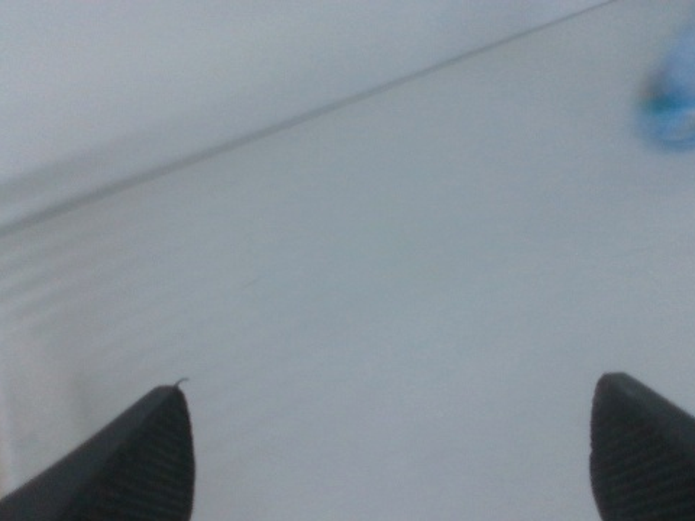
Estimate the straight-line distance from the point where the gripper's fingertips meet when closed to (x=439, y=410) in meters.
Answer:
0.31

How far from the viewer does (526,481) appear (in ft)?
1.31

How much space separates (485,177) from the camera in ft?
1.63

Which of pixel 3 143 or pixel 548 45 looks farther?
pixel 548 45

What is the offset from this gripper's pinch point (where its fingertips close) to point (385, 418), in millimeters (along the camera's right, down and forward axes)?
(17, 71, 303)

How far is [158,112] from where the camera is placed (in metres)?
0.46

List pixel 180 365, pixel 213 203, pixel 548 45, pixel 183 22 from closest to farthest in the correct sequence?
pixel 183 22, pixel 180 365, pixel 213 203, pixel 548 45

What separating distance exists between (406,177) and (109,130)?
0.705ft

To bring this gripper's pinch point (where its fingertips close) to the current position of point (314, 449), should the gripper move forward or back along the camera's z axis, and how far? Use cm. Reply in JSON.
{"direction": "forward", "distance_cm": 29.8}

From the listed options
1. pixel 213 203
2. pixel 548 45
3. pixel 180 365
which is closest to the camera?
pixel 180 365

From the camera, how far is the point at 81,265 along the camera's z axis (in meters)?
0.49

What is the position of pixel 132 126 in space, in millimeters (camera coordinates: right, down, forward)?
(-151, -94, 468)

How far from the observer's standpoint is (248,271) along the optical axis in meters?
0.48

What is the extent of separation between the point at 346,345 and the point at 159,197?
0.19 metres

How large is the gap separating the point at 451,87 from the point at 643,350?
0.832 feet

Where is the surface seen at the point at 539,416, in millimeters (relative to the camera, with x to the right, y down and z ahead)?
(122, 99, 415)

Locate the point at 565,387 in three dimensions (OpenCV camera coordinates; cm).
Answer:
(14.1, 8.2, 42.1)

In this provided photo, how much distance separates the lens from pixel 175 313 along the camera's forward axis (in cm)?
46.6

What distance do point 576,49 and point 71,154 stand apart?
0.40 metres

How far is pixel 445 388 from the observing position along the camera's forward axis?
16.82 inches

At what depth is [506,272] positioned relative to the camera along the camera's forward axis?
0.46m

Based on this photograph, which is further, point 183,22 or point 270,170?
point 270,170

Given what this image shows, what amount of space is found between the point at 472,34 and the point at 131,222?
306mm

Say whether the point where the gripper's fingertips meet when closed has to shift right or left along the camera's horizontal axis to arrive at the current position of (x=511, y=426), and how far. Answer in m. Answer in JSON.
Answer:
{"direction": "right", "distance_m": 0.096}

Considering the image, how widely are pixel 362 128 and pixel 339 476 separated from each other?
0.27m

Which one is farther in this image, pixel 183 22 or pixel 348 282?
pixel 348 282

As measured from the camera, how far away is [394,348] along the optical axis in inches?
17.41
